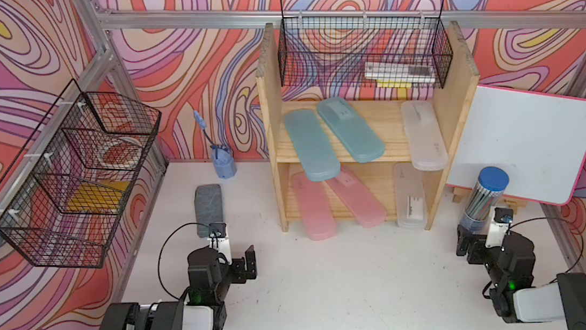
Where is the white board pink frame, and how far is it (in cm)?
(541, 141), 103.9 cm
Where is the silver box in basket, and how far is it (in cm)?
(384, 70), 82.4 cm
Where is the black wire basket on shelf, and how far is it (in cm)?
(364, 41), 98.2 cm
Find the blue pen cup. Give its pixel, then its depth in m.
(225, 166), 1.144 m
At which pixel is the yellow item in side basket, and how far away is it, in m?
(105, 195), 0.726 m
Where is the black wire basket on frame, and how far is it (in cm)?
(59, 205), 75.1 cm
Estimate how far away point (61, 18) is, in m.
0.817
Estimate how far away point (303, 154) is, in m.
0.858
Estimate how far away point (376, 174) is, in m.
1.099
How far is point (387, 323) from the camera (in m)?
0.902
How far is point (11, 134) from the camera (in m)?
0.689
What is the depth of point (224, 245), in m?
0.844
